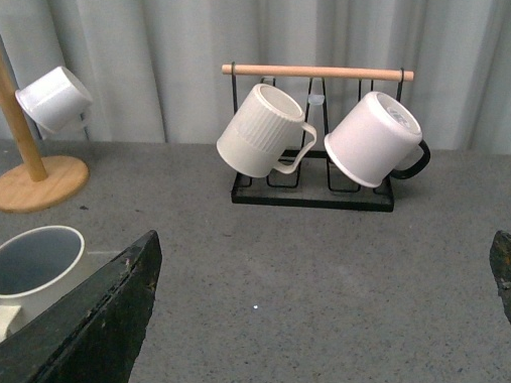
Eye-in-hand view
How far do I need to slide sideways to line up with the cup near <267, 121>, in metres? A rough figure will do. 0.03 m to the left
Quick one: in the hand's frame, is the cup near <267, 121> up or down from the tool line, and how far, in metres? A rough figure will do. 0.14 m down
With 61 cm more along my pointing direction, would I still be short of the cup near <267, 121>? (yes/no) No
